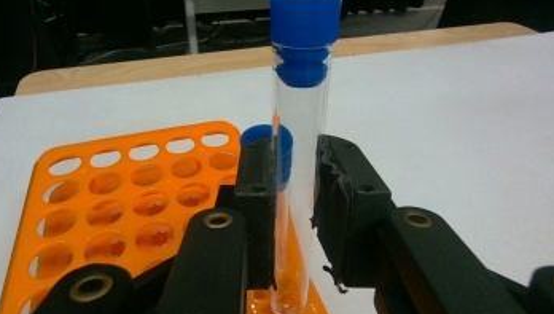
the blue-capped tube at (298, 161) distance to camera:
0.079 m
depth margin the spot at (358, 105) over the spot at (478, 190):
0.084 m
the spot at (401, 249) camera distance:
0.066 m
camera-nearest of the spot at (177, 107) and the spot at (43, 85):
the spot at (177, 107)
